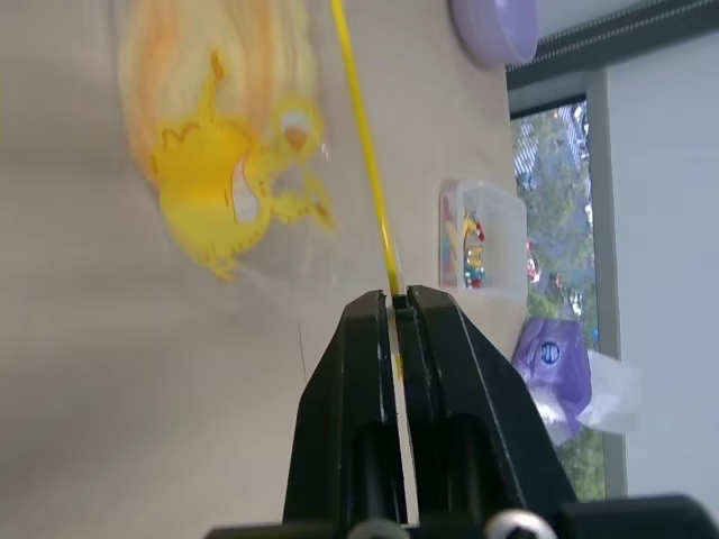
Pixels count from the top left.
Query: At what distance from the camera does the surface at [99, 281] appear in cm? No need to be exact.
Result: 18
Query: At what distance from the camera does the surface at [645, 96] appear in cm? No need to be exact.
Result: 64
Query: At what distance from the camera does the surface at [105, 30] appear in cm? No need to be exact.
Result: 18
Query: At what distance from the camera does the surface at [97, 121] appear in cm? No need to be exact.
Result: 18
